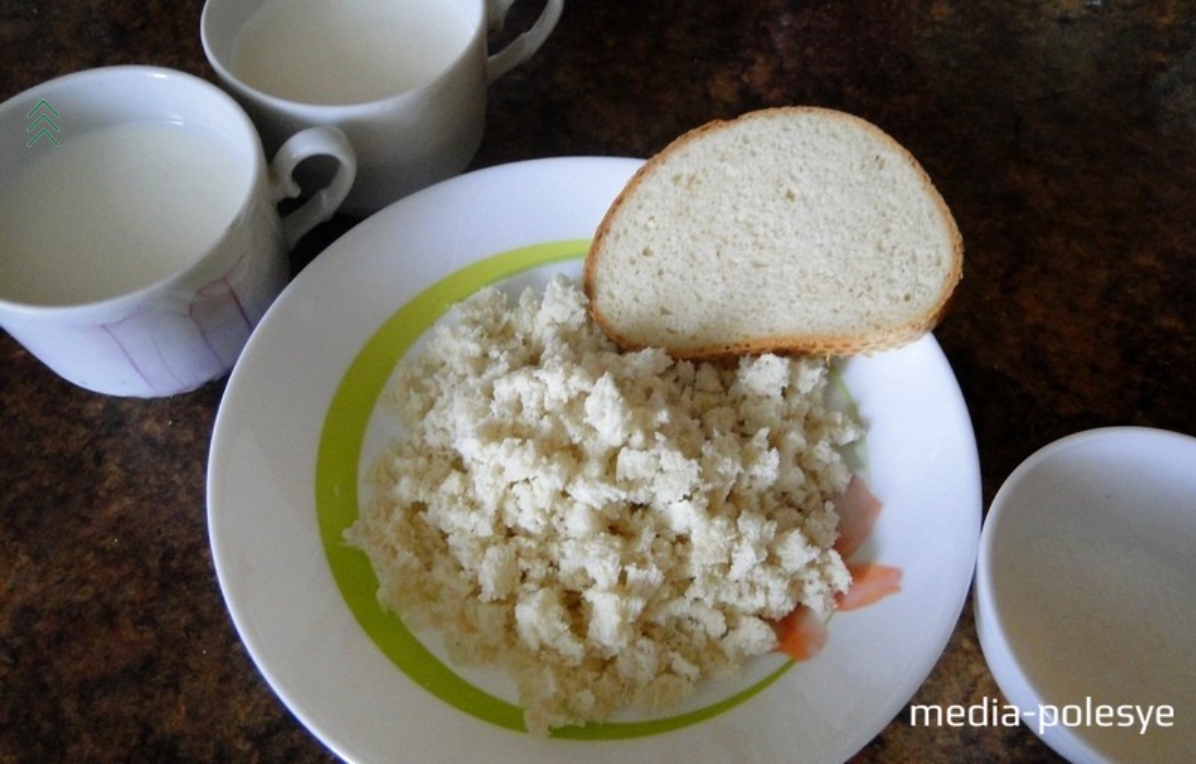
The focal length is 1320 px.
what depth is the bread crumb pile at (601, 506) at
Measure in inches. Roughly is fine.
The picture puts the bread crumb pile at (601, 506) at a depth of 14 in.
Guess how far the slice of white bread at (775, 241) is from the lens. Measure in inches. Roughly is fine.
The picture puts the slice of white bread at (775, 241) at a depth of 16 in.
Which of these is closer to the viewer: the point at (254, 540) or the point at (703, 222)?
Between the point at (254, 540) and the point at (703, 222), the one more in the foreground is the point at (254, 540).
